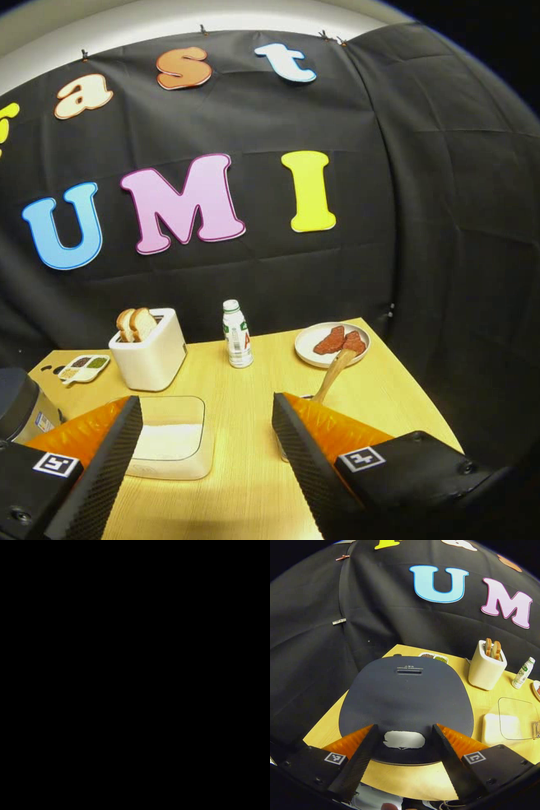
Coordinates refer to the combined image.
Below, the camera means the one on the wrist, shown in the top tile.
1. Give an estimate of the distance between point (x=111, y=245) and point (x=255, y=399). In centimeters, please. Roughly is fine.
70cm
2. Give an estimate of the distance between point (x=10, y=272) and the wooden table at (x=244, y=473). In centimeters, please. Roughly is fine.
107cm
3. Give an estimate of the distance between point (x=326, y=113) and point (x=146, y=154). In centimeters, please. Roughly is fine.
68cm
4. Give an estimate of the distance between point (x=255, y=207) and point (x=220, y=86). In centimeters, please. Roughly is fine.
54cm
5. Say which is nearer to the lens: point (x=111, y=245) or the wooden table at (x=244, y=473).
The wooden table at (x=244, y=473)
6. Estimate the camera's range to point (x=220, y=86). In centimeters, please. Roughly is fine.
73cm
